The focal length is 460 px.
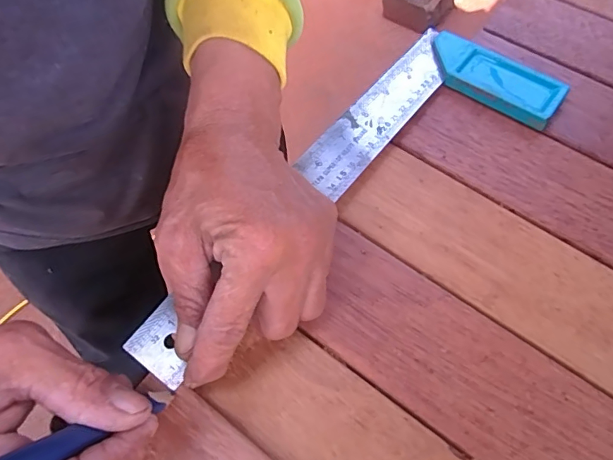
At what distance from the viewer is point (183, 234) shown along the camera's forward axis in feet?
0.684

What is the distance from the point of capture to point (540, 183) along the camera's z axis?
28.3 cm

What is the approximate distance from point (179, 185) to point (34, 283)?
37.3 centimetres

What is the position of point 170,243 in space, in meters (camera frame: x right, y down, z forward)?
(-0.061, 0.006, 0.210)

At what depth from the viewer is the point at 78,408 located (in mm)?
173

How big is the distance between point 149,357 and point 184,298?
0.040 m

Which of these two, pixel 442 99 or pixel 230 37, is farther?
pixel 442 99

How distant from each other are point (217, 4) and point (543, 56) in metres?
0.241

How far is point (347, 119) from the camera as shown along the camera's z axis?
0.299 metres

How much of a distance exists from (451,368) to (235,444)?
0.372ft

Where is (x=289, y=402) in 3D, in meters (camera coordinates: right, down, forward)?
(-0.008, 0.087, 0.227)

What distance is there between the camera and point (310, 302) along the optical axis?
22.7 centimetres

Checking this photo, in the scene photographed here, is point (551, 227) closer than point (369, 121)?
Yes

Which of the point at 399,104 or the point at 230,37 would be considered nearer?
the point at 230,37

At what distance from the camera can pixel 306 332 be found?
0.247m

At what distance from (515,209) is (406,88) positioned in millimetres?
111

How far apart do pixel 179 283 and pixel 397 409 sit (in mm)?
124

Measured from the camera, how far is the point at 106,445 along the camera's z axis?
0.168 m

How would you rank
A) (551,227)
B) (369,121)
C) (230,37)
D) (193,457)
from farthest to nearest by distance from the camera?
(369,121)
(551,227)
(230,37)
(193,457)

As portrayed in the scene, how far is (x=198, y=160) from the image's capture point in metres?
0.214

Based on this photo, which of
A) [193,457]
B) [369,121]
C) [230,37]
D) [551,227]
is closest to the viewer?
[193,457]

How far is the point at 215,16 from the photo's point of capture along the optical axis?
23.4 cm

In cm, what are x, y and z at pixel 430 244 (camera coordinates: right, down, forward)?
(7.3, 0.9, 26.6)
